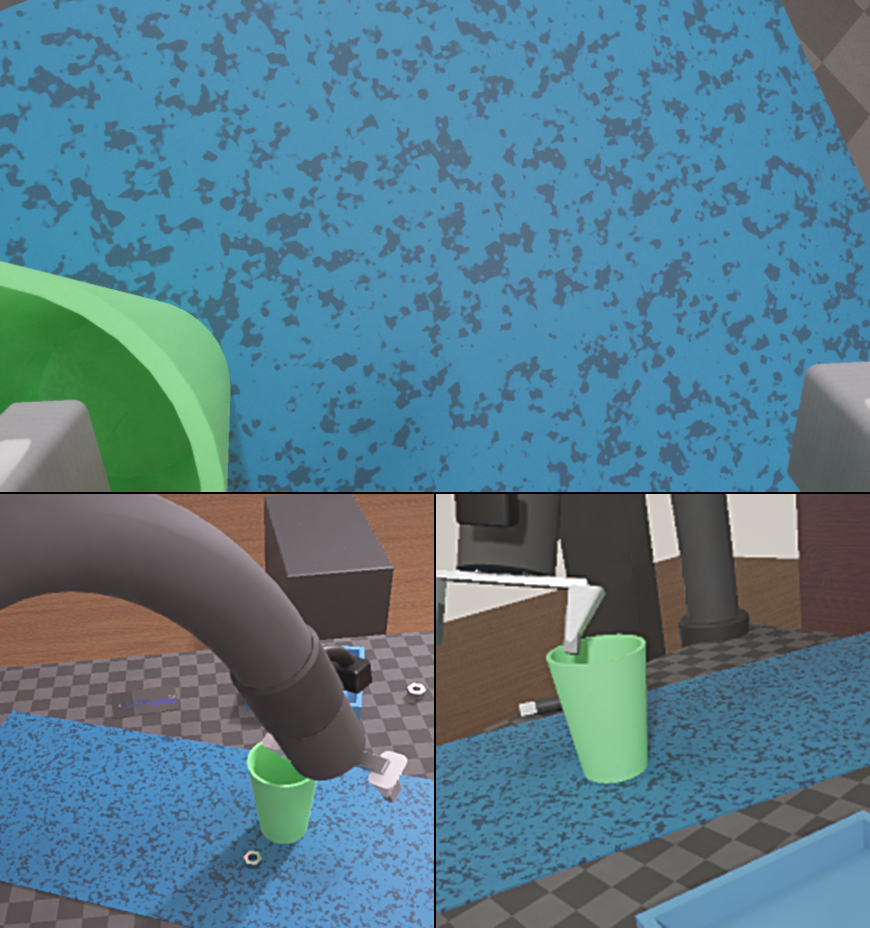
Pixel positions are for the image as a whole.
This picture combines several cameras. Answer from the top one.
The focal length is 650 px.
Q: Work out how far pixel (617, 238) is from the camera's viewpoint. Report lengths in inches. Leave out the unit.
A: 8.0
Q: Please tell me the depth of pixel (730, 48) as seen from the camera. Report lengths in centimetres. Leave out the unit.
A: 21.2
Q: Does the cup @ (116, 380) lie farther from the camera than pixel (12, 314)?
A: yep
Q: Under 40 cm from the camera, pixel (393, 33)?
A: yep
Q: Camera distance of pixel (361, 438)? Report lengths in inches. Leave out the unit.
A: 7.3
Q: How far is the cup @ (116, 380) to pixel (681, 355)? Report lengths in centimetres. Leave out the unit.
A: 16.5
